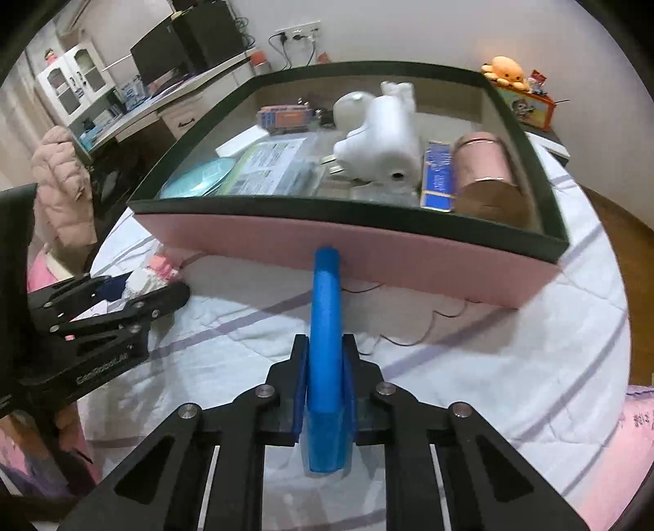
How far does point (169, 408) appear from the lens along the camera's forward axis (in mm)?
121

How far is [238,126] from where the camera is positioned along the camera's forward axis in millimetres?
242

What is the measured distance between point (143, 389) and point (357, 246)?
0.168 metres

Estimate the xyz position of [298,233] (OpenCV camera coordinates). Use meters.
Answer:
(-0.011, -0.021, 0.113)

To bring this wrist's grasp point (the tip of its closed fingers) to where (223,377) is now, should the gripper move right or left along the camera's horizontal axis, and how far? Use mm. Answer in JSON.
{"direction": "left", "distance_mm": 56}

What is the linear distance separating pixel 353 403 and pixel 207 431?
4.8cm

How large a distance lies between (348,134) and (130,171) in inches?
74.79

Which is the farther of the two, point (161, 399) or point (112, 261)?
point (112, 261)

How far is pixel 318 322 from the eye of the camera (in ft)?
0.343

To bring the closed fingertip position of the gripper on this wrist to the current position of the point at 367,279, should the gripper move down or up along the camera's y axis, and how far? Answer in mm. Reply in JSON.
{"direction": "up", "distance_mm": 37}

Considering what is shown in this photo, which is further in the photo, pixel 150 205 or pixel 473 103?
pixel 473 103

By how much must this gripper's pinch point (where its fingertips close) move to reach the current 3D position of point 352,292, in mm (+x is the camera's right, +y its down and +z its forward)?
(15, -30, 5)

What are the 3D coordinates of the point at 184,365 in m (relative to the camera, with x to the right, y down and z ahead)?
(-0.086, 0.054, 0.134)

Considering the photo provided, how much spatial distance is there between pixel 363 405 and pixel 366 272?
69mm

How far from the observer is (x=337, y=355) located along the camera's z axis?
100 mm

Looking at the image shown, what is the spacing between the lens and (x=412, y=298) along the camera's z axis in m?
0.124

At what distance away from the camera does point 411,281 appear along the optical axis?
0.386 ft

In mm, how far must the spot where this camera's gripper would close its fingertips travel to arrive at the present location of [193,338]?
83

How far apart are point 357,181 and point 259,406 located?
0.502 ft

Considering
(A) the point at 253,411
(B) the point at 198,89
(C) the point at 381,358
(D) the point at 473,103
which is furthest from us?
(B) the point at 198,89

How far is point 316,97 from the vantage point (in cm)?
24.4

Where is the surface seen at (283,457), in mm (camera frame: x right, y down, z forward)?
(-19, 87, 100)

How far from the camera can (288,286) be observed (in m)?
0.145

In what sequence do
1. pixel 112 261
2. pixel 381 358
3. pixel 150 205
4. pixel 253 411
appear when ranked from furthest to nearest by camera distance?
1. pixel 112 261
2. pixel 150 205
3. pixel 381 358
4. pixel 253 411

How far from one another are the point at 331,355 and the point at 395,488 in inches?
2.39

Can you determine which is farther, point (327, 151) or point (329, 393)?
point (327, 151)

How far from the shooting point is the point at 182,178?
0.174 metres
